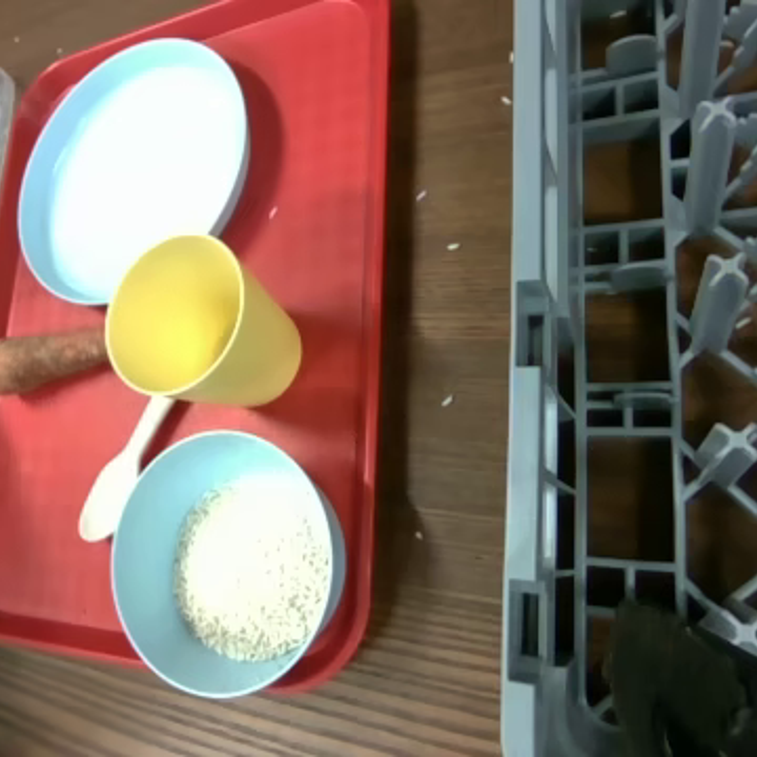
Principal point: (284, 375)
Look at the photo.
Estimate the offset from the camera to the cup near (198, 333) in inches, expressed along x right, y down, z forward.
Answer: (-1.7, -0.9, 14.0)
